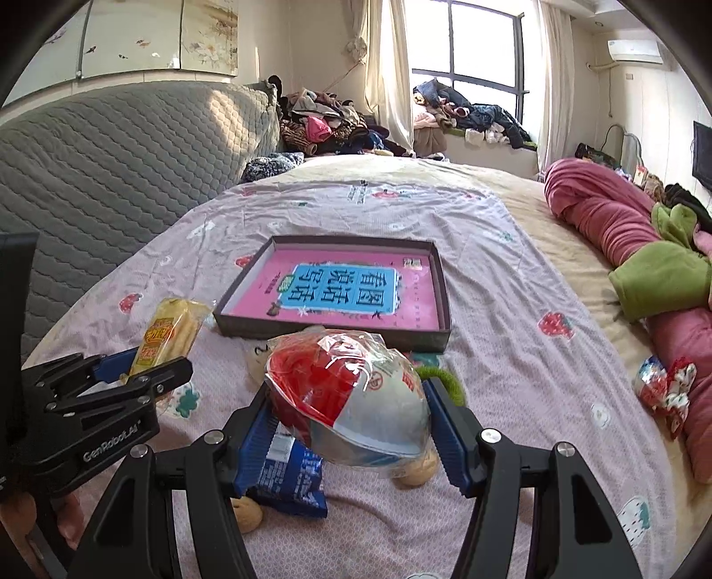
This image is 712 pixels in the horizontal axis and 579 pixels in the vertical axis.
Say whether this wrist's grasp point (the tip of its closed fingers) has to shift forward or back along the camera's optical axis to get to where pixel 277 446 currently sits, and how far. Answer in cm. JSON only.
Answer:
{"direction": "forward", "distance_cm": 6.7}

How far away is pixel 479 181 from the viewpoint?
1.058 meters

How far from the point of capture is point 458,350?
1.013 feet

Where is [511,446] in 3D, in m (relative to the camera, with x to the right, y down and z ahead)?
(0.046, 0.039, 0.063)

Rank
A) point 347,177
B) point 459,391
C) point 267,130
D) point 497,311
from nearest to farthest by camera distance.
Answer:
point 459,391 → point 497,311 → point 347,177 → point 267,130

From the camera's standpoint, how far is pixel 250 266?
42.9 cm

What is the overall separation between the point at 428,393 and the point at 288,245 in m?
0.463

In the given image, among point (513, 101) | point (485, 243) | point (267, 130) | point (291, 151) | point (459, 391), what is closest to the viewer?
point (459, 391)

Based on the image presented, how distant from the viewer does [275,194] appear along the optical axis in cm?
79.2

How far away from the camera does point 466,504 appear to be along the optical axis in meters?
0.167

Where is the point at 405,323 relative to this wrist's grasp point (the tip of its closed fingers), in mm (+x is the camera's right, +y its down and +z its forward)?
(66, -22, 218)

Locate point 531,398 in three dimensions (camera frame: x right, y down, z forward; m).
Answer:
(0.192, 0.094, 0.239)

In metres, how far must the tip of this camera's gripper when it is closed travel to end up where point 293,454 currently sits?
0.110

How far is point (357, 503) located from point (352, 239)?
41.8cm

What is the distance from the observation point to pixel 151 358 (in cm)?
14.7

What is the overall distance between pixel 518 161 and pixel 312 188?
2.586m

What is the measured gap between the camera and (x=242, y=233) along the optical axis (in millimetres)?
579

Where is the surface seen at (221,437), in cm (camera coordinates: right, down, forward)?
(-4.0, 3.8, 6.9)

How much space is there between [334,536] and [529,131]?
358.4 centimetres

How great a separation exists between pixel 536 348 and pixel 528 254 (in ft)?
0.957

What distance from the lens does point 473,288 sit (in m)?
0.401

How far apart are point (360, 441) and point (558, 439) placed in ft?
0.805

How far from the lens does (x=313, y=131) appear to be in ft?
4.915

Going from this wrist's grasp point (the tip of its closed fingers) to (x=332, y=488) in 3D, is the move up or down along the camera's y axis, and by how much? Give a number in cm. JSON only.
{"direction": "down", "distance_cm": 10.5}

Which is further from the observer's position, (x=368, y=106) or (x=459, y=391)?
(x=368, y=106)

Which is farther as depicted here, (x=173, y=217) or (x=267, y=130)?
(x=267, y=130)

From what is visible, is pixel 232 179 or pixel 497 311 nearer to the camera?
pixel 497 311
